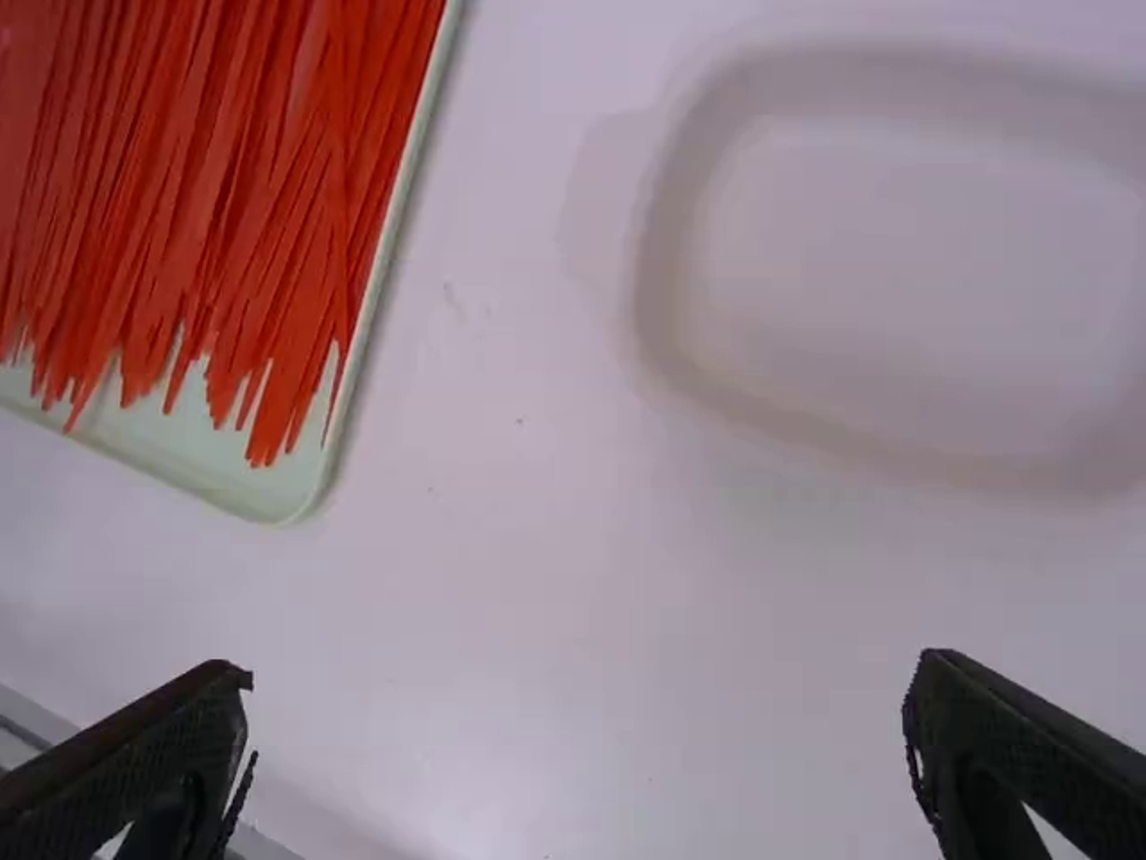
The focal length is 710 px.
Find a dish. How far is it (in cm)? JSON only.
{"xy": [896, 287], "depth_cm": 25.6}
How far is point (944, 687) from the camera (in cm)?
8.7
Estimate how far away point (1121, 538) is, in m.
0.242
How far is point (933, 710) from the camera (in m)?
0.089
